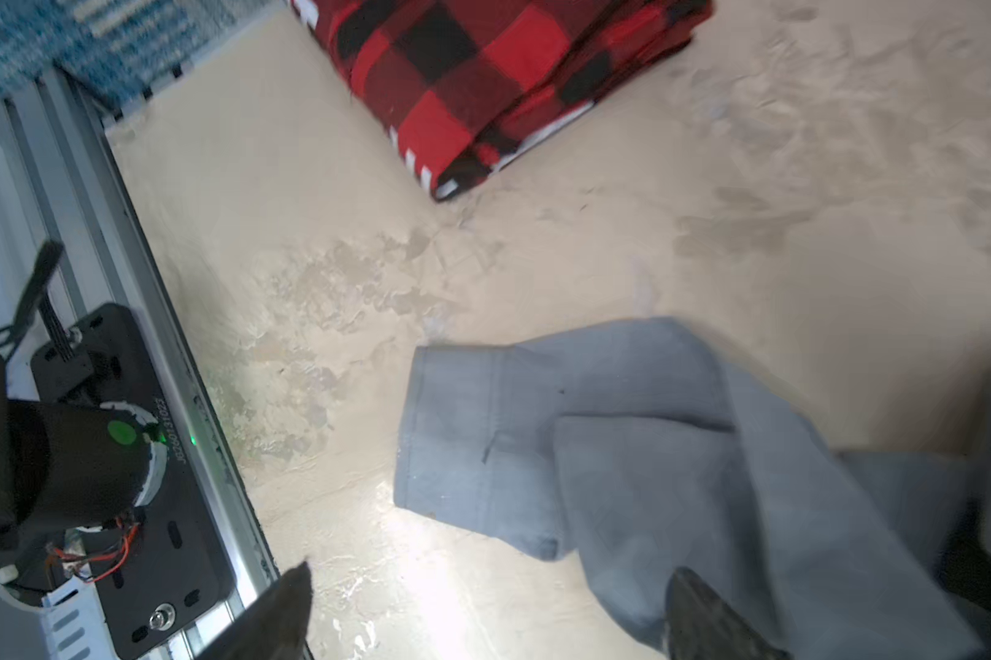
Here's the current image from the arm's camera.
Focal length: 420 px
The distance from the fingertips to the cuff seen at (460, 433) is 11.6 cm.
